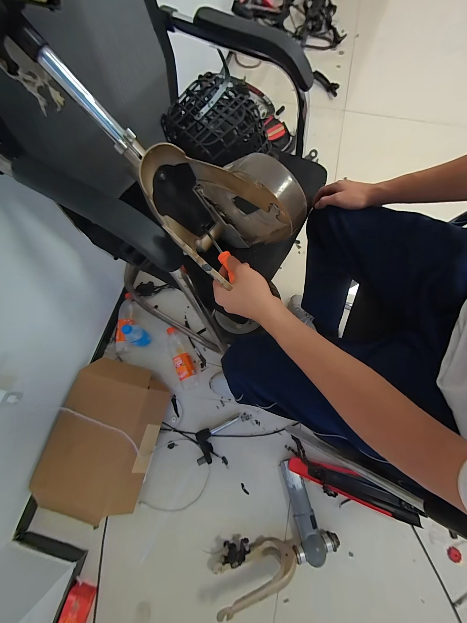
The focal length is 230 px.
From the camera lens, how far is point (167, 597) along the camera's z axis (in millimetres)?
712

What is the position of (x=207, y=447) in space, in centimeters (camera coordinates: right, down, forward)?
(-8.7, 45.8, 77.5)

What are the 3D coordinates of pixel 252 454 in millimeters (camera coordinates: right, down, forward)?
(65, 480, 774)

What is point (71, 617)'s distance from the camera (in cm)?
63.0

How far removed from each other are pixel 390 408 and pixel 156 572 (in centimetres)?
100.3

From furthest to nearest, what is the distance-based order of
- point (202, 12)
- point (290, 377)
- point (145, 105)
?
point (145, 105)
point (202, 12)
point (290, 377)

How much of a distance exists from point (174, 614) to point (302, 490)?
518 millimetres

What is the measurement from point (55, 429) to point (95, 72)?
971 mm

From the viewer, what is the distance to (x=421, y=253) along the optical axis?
386 mm

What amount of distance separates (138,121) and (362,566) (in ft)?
4.605

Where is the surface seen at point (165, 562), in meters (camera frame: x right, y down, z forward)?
(-0.236, 0.863, 0.794)

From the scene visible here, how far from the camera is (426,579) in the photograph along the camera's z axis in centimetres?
66.4

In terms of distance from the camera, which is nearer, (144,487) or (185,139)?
(185,139)

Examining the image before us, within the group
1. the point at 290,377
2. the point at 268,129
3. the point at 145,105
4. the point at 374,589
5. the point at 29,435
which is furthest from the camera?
the point at 268,129

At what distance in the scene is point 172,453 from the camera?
0.766 metres

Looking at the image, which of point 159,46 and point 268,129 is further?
point 268,129

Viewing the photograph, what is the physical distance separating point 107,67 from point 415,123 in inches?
67.74

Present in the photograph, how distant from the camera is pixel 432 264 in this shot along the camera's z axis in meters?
0.378

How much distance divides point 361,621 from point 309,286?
975 mm

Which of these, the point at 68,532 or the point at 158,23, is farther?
the point at 68,532

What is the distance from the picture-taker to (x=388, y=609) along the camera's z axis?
65.3 cm

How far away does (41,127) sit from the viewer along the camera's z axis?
0.425 m

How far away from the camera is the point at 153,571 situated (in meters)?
0.763
